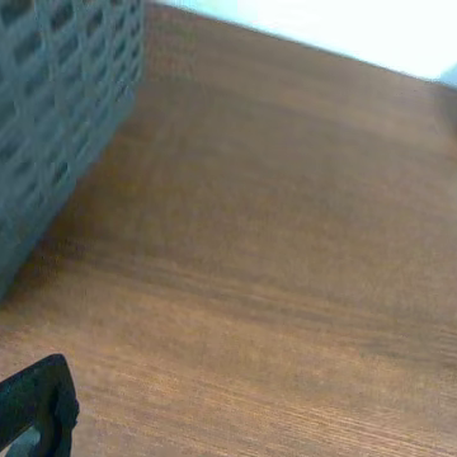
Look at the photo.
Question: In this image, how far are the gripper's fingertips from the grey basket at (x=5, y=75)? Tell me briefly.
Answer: roughly 21.9 centimetres

